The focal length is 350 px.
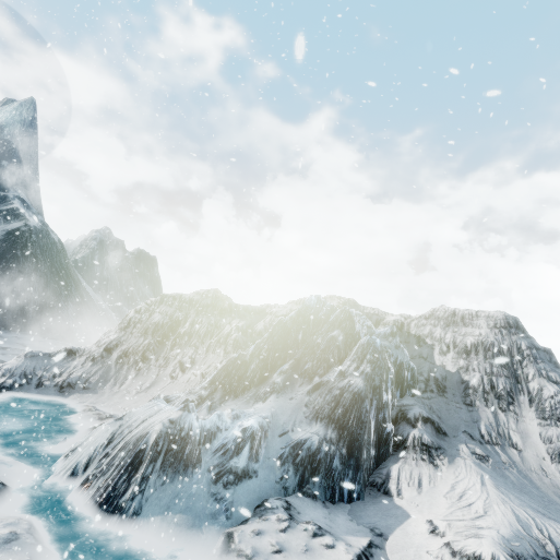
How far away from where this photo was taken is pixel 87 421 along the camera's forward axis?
10.1 metres

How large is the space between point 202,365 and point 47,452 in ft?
22.1

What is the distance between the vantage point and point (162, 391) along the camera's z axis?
1301 centimetres

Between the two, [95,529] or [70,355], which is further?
[70,355]

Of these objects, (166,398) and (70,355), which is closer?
(166,398)

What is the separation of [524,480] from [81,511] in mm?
9343

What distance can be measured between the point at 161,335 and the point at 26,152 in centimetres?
5392

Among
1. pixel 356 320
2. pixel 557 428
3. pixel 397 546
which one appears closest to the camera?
pixel 397 546

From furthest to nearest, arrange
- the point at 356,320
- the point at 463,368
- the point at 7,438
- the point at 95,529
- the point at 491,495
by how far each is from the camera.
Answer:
the point at 356,320
the point at 463,368
the point at 7,438
the point at 491,495
the point at 95,529

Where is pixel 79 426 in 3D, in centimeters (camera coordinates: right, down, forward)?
(-562, 411, 972)

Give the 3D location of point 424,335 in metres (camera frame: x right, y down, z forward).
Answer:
(5.65, 2.22, 13.83)

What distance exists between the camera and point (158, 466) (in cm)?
614

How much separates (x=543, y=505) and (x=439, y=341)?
6.22m

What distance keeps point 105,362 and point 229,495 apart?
391 inches

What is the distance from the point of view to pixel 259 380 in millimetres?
10895

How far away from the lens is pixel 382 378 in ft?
33.4

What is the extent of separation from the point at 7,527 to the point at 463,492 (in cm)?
795

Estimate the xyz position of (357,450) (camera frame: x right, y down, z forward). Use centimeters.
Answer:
(182, 403, 831)

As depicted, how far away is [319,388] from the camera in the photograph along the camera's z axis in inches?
406

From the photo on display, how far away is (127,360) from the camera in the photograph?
1438 centimetres

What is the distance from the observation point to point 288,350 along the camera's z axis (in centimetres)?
1203

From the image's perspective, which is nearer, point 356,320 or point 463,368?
point 463,368

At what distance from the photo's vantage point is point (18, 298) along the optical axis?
29.6m
